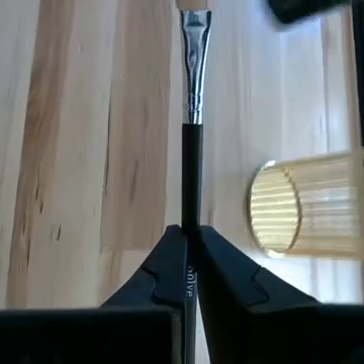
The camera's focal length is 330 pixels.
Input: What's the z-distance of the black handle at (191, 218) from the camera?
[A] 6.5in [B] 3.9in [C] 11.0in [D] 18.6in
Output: B
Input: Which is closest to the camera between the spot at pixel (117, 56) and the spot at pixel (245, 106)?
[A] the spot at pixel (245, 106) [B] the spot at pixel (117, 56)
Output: B
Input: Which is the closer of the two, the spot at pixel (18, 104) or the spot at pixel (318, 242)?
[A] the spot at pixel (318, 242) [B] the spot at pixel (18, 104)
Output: B
